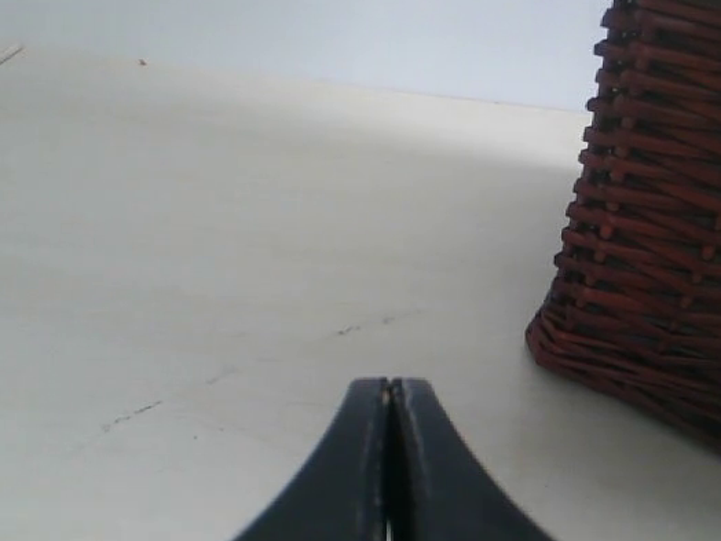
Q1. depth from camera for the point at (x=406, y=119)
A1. 0.589 m

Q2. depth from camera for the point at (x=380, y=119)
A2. 0.586 m

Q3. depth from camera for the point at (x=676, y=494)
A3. 0.270 m

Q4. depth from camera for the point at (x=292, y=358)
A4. 0.320 m

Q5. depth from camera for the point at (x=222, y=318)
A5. 0.342 m

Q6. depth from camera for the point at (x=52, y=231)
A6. 0.397 m

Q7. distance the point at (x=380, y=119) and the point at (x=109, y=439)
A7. 0.387 m

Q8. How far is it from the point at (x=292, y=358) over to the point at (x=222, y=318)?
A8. 0.046 m

